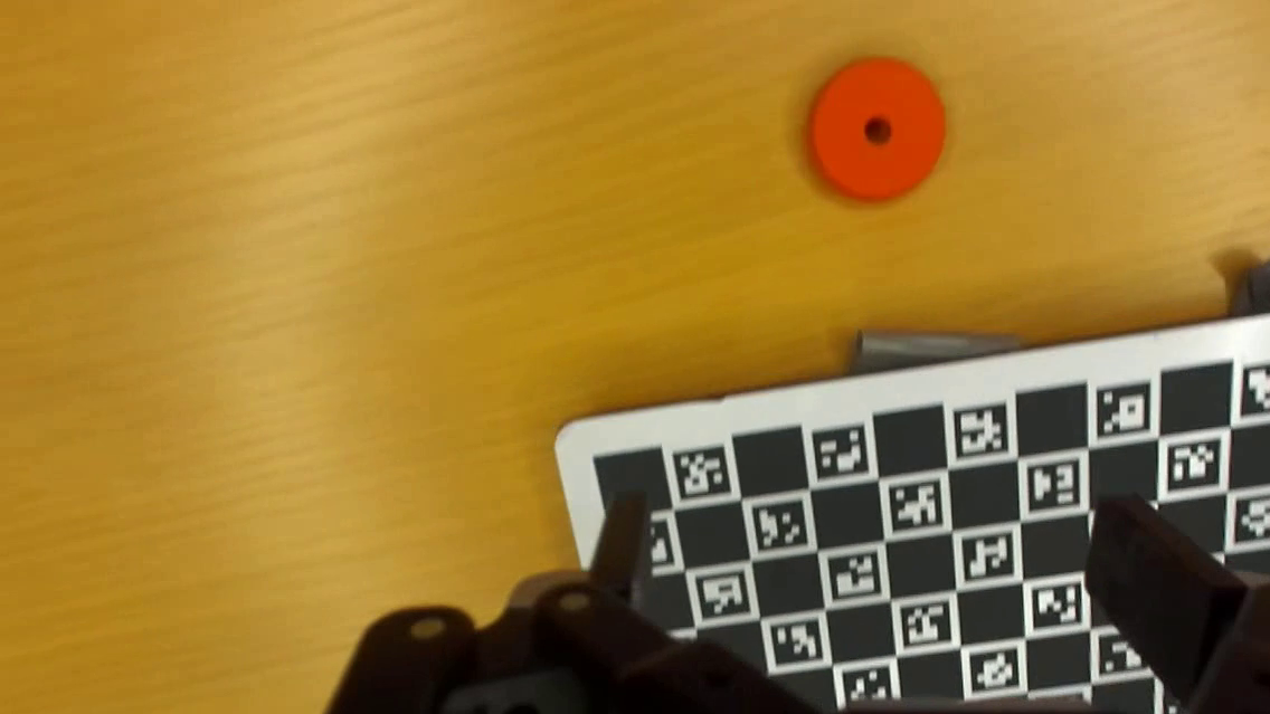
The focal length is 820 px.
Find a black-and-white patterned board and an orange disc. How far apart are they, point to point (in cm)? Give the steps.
Black-and-white patterned board: at (872, 498), depth ~ 23.8 cm
Orange disc: at (877, 115), depth ~ 22.1 cm
Difference in the image plane ~ 10.5 cm
Depth difference = 23.8 - 22.1 = 1.7 cm
Straight-line distance = sqrt(difference in the image plane**2 + depth difference**2) = sqrt(10.5**2 + 1.7**2) = 10.6 cm
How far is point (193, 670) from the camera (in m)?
0.272
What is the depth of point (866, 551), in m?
0.244
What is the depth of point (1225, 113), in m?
0.229
